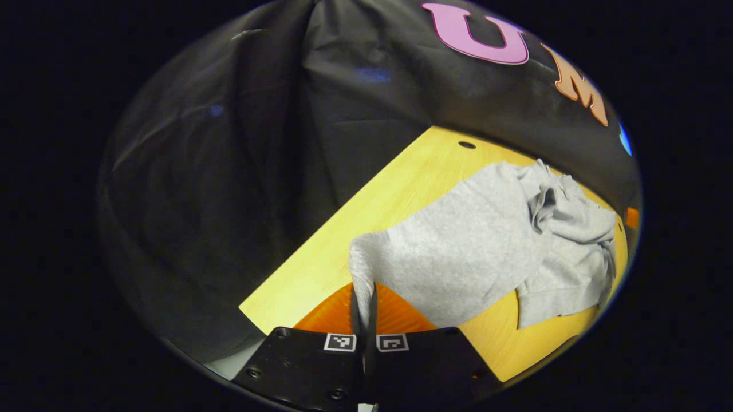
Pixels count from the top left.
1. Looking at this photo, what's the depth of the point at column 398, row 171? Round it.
Looks like 13 in.
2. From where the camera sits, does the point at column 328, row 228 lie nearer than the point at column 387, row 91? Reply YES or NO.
YES.
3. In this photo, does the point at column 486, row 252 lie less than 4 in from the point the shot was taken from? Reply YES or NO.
NO.
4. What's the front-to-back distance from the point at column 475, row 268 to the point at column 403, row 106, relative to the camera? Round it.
Roughly 13 in.
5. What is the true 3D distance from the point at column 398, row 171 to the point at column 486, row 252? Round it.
Roughly 9 in in a straight line.
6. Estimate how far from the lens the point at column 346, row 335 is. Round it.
Around 3 in.
